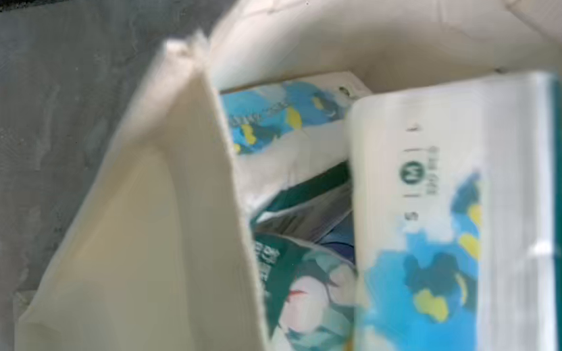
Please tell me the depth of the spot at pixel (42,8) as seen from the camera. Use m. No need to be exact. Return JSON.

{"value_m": 0.39}

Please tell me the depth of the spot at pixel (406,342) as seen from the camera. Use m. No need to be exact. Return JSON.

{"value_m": 0.15}

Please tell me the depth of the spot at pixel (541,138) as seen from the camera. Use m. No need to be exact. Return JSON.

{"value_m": 0.15}

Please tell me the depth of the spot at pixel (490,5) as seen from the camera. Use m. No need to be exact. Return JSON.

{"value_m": 0.26}

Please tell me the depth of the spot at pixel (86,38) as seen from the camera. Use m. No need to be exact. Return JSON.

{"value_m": 0.40}

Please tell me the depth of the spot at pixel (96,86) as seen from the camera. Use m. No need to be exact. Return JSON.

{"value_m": 0.39}

